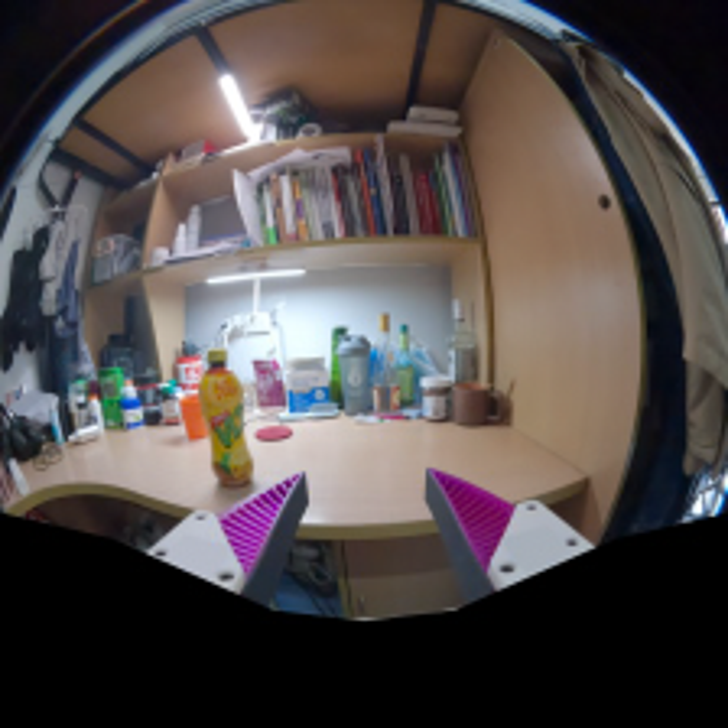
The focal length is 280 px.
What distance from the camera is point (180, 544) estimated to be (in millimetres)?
64

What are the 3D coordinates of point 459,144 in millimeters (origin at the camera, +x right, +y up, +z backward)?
(282, 653, -622)

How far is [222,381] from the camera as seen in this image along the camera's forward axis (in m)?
0.351

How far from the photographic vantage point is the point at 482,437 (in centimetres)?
54.7

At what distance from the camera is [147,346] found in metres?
0.978

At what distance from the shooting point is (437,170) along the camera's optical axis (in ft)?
2.261

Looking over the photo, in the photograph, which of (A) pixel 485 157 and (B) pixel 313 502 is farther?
(A) pixel 485 157

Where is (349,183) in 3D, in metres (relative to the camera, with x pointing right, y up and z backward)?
(-0.046, 0.504, -0.686)

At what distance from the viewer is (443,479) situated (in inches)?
5.03

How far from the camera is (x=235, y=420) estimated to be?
0.366 metres

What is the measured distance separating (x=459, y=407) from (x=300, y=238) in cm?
59.0

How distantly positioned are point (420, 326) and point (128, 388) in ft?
3.421

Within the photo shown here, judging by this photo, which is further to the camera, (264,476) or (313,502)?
(264,476)

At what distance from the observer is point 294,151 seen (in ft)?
2.005

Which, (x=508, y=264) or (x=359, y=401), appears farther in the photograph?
(x=359, y=401)

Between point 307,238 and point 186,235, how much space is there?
1.528 ft

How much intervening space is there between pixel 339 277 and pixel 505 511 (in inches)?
40.06

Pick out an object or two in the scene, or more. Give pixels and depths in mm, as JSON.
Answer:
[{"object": "wide pale wooden desk", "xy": [359, 472], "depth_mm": 430}, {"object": "orange plastic bottle", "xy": [225, 411], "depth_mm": 351}]
